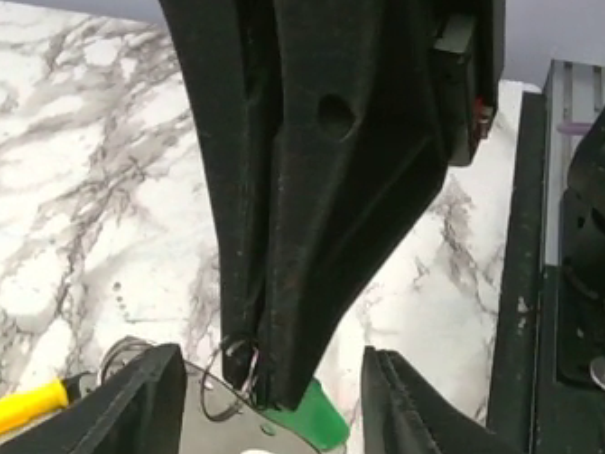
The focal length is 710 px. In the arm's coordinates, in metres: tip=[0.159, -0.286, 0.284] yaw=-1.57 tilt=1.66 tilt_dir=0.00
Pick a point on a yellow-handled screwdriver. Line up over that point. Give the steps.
Yellow-handled screwdriver: at (15, 411)
Where the gripper would land: below the picture
Error right in the picture ≈ -0.169 m
Error up in the picture ≈ 0.157 m
Picture right, in the arm's axes = (cos(yaw), sin(yaw)) = (cos(-1.57), sin(-1.57)) = (0.001, -1.000)
Picture up, in the arm's axes = (-sin(yaw), cos(yaw)) = (1.000, 0.001)
Move = error right × picture right + error up × picture up = -0.169 × (0.001, -1.000) + 0.157 × (1.000, 0.001) = (0.157, 0.169) m
Target = tip + move = (0.159, -0.286) + (0.157, 0.169) = (0.316, -0.117) m
Distance to move = √(0.157² + 0.169²) = 0.231 m
Lined up before moving (within 0.02 m)? 0.231 ≥ 0.02, so no
